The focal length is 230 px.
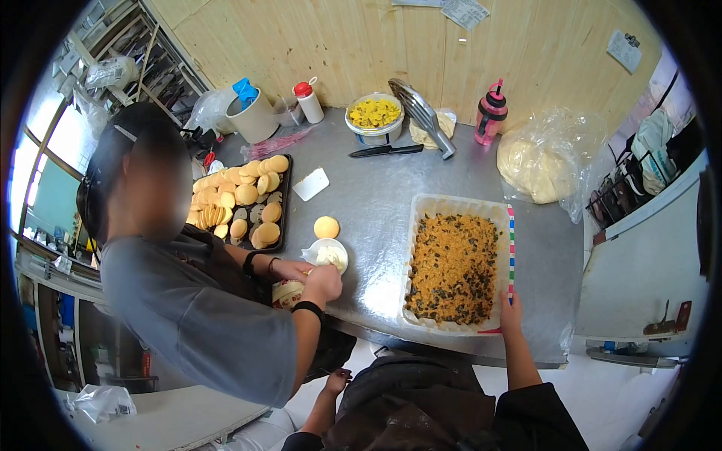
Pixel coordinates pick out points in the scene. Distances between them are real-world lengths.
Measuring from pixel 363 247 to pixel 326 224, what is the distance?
0.443ft

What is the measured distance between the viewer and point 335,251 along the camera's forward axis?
2.210 ft

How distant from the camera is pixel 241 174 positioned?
2.761ft

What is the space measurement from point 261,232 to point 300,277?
0.953 feet

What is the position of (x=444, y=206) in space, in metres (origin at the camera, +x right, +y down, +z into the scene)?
(0.229, -0.048, 0.625)

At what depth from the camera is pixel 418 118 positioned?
2.404 ft

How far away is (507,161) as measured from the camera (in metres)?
0.63

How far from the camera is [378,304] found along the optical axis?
0.64 m

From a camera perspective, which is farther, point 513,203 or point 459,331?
point 513,203

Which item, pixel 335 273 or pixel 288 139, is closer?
pixel 335 273

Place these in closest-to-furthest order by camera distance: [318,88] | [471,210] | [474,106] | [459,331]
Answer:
[459,331], [471,210], [474,106], [318,88]

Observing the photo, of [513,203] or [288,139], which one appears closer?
[513,203]

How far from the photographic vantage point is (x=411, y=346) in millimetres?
587

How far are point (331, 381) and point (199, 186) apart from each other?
986mm

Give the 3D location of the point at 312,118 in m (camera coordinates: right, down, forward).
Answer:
(-0.211, -0.441, 0.882)

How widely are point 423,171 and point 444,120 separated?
8.52 inches

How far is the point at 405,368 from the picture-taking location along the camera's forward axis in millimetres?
400

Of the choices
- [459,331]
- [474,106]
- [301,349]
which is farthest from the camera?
[474,106]

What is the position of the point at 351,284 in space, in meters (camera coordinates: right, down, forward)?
(-0.033, 0.181, 0.672)

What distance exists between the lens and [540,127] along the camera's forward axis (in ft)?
1.67

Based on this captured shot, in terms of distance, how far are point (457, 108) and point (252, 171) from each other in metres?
0.82

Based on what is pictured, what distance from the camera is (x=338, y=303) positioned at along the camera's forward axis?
0.66 meters

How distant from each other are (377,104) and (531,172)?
58.4 cm
